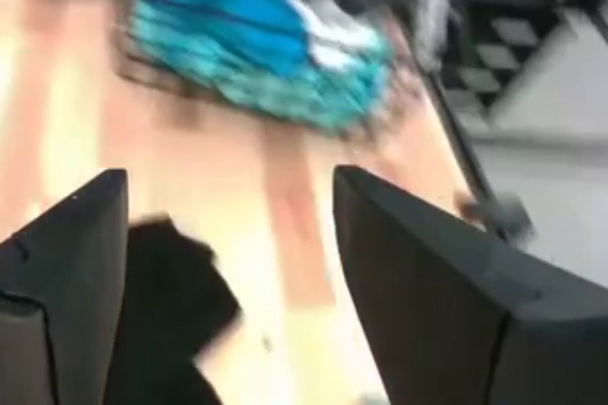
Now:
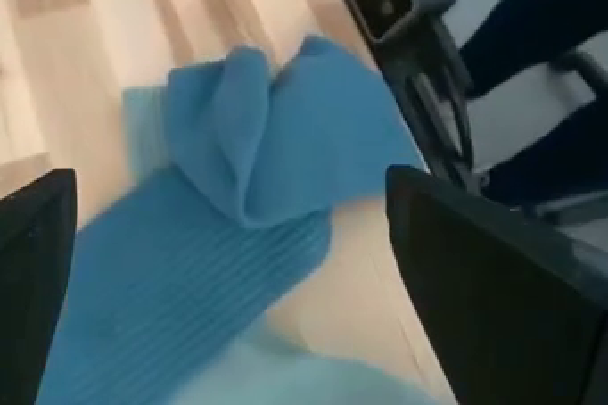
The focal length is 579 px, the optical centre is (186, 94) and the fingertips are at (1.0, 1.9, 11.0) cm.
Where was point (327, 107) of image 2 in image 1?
out of view
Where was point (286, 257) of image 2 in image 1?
out of view
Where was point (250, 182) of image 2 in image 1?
out of view
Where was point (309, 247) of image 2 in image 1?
out of view
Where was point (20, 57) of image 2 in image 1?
[284, 339]
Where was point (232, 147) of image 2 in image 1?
out of view
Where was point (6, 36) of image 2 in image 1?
[276, 319]
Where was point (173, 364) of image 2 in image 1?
out of view
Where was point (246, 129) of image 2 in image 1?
out of view
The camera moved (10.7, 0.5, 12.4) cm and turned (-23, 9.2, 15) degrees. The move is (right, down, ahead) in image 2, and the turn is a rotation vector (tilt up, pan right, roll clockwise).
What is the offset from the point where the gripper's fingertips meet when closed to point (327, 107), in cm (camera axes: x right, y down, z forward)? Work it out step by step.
Same point in image 1: out of view, so can't triangulate
Depth by eye ≈ 27.8 cm
Right of the camera = (x − centre x) × depth / focal length = (327 − 186) × 27.8 / 579 = 6.8 cm
Down from the camera = (y − centre y) × depth / focal length = (107 − 94) × 27.8 / 579 = 0.6 cm
Offset = (right, down, depth) − fingertips = (6.8, 0.6, 27.8) − (1.0, 1.9, 11.0) = (5.8, -1.3, 16.8) cm
Between the fingers? no
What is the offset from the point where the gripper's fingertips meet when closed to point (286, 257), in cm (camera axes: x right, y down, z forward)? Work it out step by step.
Same point in image 1: out of view, so can't triangulate
Depth by eye ≈ 26.9 cm
Right of the camera = (x − centre x) × depth / focal length = (286 − 186) × 26.9 / 579 = 4.6 cm
Down from the camera = (y − centre y) × depth / focal length = (257 − 94) × 26.9 / 579 = 7.6 cm
Offset = (right, down, depth) − fingertips = (4.6, 7.6, 26.9) − (1.0, 1.9, 11.0) = (3.6, 5.7, 15.9) cm
Between the fingers? no
